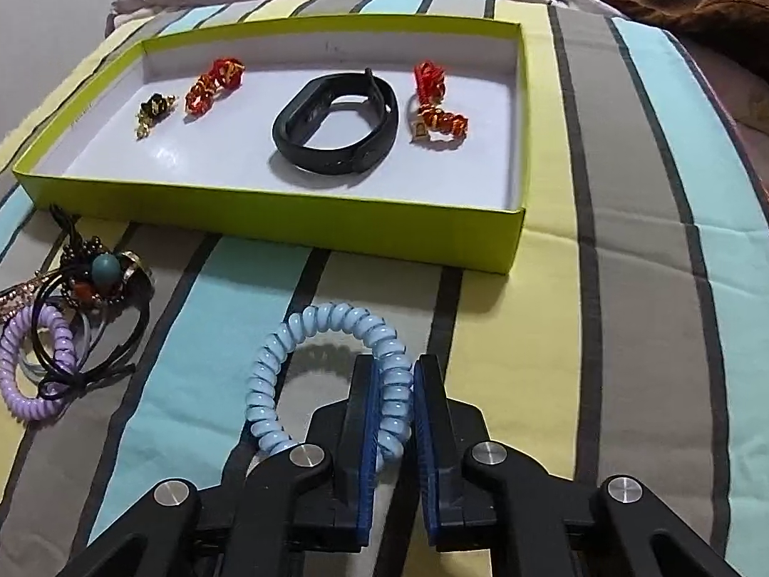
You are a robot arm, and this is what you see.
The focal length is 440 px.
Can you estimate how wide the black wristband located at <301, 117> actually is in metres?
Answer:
approx. 0.058 metres
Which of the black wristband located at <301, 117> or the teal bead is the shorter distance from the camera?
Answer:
the teal bead
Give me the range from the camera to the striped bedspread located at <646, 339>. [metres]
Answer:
approx. 0.134 metres
